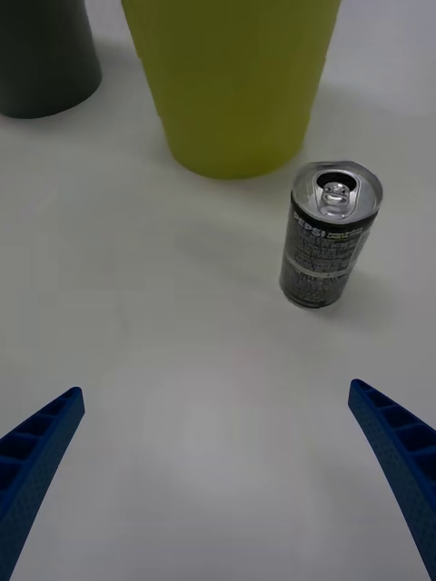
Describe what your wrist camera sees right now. I'm looking down at a plain, pale surface with two blue gripper fingers at the lower edges of my view. A Pepsi can stands upright toward the right, near a yellow-green container at the top. Part of a dark gray container shows in the upper left corner.
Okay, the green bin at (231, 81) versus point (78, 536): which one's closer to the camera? point (78, 536)
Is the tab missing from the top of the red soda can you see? The soda can is black and silver rather than red, and its tab is still attached.
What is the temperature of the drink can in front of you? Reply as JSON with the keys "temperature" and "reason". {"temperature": null, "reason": "A photo can't show how warm or cold the can is."}
